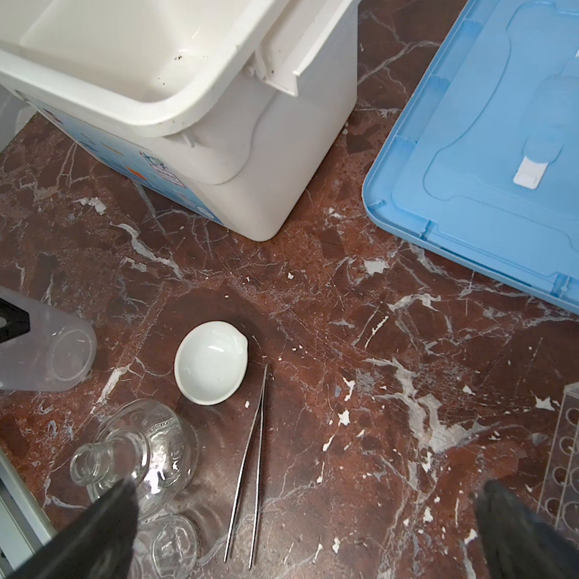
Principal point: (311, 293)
How far is the blue lid from the closed-fingertip point along each camera axis (x right, y up, z backward)? Report x, y, z in mm, measured from the fingertips. Answer: (221, 162, -191)
